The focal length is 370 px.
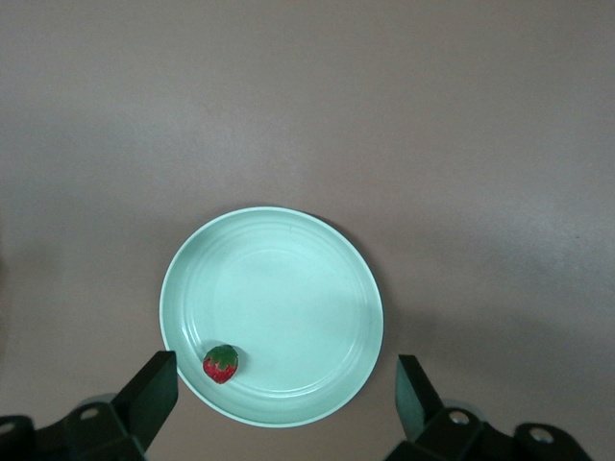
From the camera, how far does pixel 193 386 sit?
0.339 m

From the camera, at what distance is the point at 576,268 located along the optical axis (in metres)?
0.316

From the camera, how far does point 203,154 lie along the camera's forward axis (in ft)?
1.121

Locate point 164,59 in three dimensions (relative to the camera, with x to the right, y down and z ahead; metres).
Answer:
(-0.132, -0.160, 0.336)

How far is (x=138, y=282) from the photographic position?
14.30 inches

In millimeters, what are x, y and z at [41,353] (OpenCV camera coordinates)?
(-280, 124, 384)

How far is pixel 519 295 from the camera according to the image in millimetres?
323

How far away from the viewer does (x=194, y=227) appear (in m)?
0.350

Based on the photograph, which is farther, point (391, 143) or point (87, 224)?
point (87, 224)

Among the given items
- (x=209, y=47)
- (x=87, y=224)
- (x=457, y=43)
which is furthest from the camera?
(x=87, y=224)

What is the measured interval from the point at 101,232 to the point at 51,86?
145 mm

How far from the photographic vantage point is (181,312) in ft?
1.134

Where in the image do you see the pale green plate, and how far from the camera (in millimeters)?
(287, 288), 341 millimeters

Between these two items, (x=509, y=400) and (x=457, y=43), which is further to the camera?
(x=509, y=400)

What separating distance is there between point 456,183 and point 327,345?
0.183 meters

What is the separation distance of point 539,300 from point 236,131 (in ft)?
1.004

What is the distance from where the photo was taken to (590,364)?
323 mm

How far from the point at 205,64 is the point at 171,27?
0.150ft
